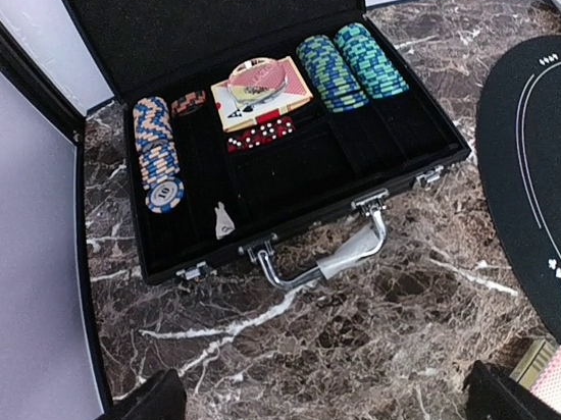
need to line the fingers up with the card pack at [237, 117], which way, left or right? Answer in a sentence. For alignment with the card pack at [237, 117], the direction of travel is left.
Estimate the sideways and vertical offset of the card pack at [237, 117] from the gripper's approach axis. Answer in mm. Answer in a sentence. In the gripper frame, pointing the fingers straight at the card pack at [237, 117] calls for a shift of 80 mm to the left and 34 mm up.
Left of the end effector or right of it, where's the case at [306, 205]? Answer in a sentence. To bring the tool in line with the case at [306, 205], nudge it left.
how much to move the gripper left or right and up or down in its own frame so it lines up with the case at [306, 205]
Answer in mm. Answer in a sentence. The in-plane displacement from the gripper axis to the case at [306, 205] amounts to 12 mm to the left and 21 mm down.
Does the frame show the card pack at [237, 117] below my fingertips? No.
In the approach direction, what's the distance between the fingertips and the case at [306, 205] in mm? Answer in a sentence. The along-axis distance from the fingertips to the case at [306, 205] works out to 182 mm.
